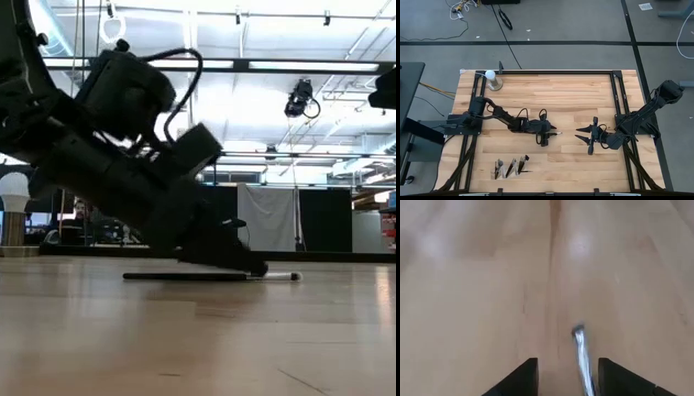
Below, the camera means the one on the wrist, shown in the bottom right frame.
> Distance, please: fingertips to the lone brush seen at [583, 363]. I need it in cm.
~1.5 cm
